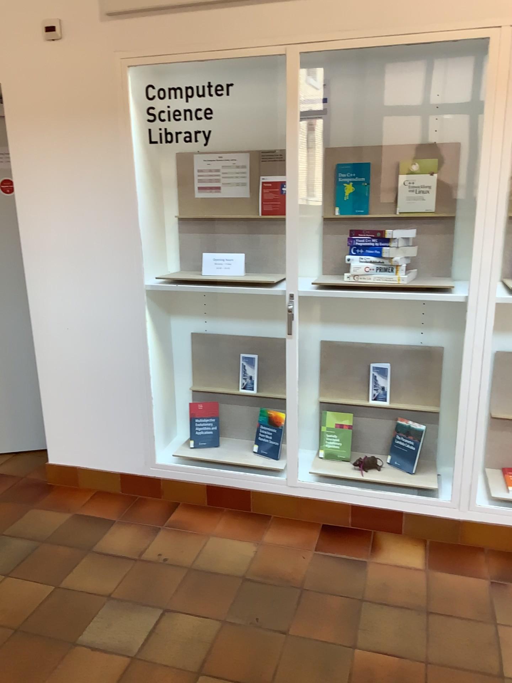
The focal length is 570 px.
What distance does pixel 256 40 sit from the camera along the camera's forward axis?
90.7 inches

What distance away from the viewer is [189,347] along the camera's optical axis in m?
3.19

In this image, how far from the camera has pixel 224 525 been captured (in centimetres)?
277

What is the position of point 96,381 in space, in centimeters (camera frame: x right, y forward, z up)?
(-83, 298, -25)

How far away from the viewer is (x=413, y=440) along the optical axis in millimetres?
2885

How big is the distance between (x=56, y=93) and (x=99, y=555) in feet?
6.96

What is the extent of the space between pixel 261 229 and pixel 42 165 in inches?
43.5

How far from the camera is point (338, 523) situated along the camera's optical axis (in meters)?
2.76

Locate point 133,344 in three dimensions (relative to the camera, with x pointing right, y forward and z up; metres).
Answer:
(-0.61, 2.85, -0.05)

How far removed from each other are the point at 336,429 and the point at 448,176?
1.35m

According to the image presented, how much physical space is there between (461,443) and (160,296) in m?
1.67

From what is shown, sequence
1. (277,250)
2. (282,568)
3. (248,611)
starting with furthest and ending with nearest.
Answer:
(277,250) > (282,568) > (248,611)

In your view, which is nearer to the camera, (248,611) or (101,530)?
(248,611)

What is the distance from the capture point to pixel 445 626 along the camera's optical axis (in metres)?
2.11

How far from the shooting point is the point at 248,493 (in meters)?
2.89

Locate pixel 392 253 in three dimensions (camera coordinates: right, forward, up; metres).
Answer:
(0.61, 2.52, 0.36)

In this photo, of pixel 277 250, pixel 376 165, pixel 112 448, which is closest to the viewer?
pixel 376 165

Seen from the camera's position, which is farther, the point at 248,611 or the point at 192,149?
the point at 192,149

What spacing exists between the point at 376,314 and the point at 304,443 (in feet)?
2.43

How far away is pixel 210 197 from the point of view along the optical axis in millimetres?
2920

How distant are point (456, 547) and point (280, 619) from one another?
95cm

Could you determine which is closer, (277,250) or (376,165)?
(376,165)

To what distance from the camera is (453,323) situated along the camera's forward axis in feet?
9.04
